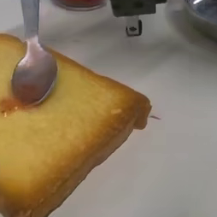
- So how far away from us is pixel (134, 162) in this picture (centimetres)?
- 19.2 centimetres
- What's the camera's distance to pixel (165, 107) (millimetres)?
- 233 millimetres
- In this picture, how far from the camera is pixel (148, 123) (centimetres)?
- 21.9 centimetres
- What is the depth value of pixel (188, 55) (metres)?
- 0.287 metres
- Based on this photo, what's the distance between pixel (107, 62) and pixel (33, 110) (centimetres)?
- 9.5 centimetres
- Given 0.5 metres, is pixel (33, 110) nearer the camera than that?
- Yes
